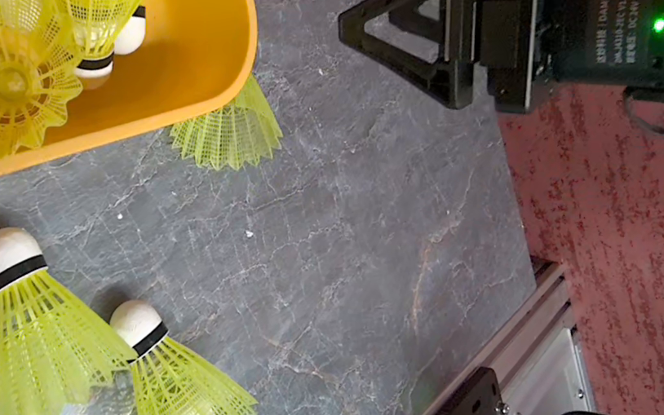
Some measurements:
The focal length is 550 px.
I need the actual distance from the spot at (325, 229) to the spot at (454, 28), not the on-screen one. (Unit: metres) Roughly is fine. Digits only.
0.19
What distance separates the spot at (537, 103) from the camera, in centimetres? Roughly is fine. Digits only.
27
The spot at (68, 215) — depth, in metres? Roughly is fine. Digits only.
0.26
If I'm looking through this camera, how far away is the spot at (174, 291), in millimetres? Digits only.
311
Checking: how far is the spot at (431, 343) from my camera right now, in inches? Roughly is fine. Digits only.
20
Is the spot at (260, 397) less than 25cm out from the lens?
no
